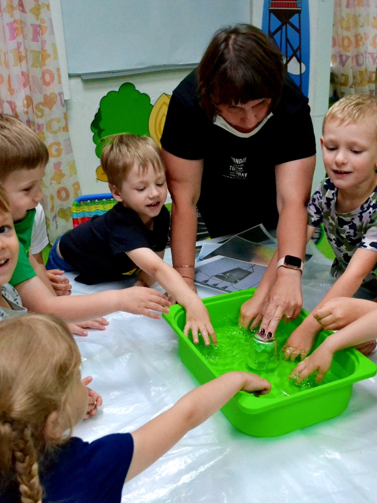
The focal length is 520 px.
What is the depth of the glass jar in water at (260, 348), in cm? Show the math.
Opposite edges: (261, 330), (261, 370)
Actual size ≈ 9.5 cm
Size in the image = 370 - 330 = 40 px
Distance from the camera = focal length * actual size / size in the image = 520 * 9.5 / 40 = 123.5 cm
